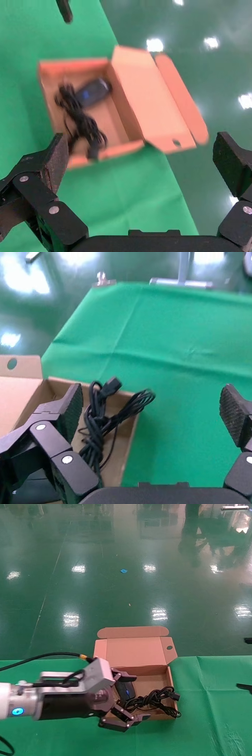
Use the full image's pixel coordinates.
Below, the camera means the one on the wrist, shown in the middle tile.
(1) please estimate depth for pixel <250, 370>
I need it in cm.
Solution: 47.7
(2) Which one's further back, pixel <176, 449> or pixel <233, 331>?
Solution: pixel <233, 331>
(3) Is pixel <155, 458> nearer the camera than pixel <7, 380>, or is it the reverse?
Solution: pixel <155, 458>
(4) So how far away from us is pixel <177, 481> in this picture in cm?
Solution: 35.0
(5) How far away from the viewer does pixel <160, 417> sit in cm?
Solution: 42.2
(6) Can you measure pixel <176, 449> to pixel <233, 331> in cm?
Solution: 34.6
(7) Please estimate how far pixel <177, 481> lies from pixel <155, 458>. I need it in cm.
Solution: 4.8
